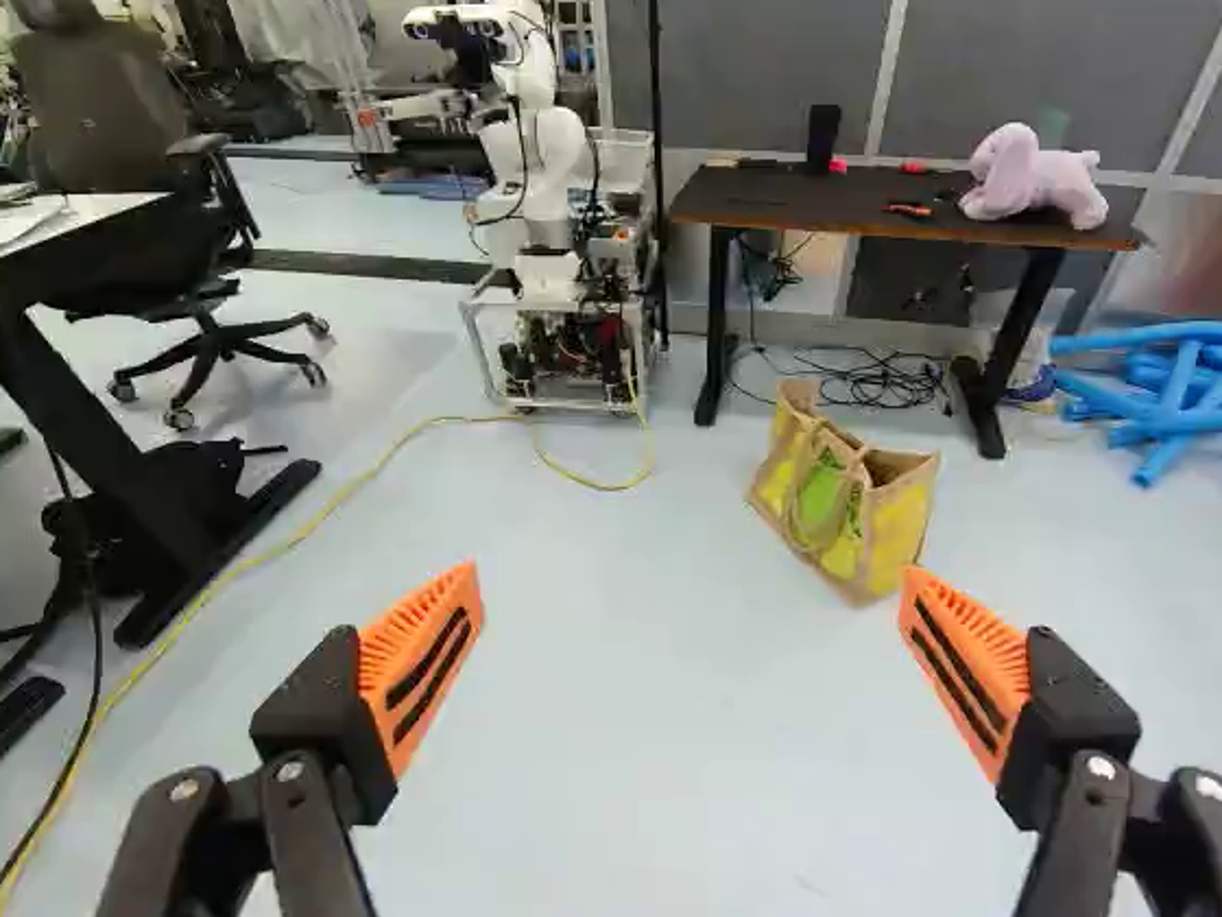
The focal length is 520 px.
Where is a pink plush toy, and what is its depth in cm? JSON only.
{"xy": [1033, 177], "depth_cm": 114.7}
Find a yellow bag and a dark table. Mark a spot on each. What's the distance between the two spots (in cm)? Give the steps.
Yellow bag: pixel (891, 527), depth ≈ 107.8 cm
Dark table: pixel (782, 199), depth ≈ 133.7 cm
Gap across the image ≈ 83.0 cm
Depth gap = 133.7 - 107.8 = 25.9 cm
Straight-line distance = sqrt(gap across the image^2 + depth gap^2) = sqrt(83.0^2 + 25.9^2) = 86.9 cm
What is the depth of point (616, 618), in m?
1.158
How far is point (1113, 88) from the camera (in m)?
1.402
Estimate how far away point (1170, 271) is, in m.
1.687
